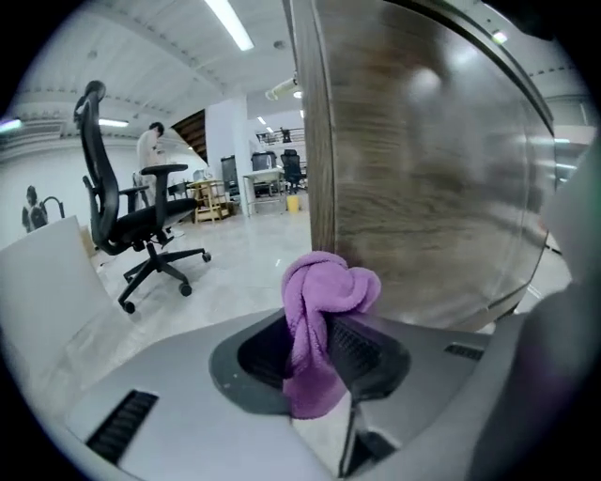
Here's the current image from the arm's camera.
Which one is less deep in the scene, the spot at [254, 224] or the spot at [209, 288]?
=> the spot at [209, 288]
How far is the spot at [266, 215] from me, looking through this camera? I need it in metres. Round it.
=> 2.5 m
Quick check: how far is the spot at [292, 276] from the spot at [209, 288]? I need it in metres. Round it.
=> 0.8 m
Compute the depth of the spot at [292, 276] in camera coordinates. I need it in metres. Round it.
=> 0.1 m
How far does the spot at [258, 220] lie from the point of view of this shot? I need it in metres. Round it.
=> 2.2 m
I want to know how far the spot at [232, 207] is from the camera. I need it in metres. Round it.
=> 2.8 m
Compute the depth of the spot at [228, 125] in camera coordinates. I need it in metres. Round it.
=> 2.3 m
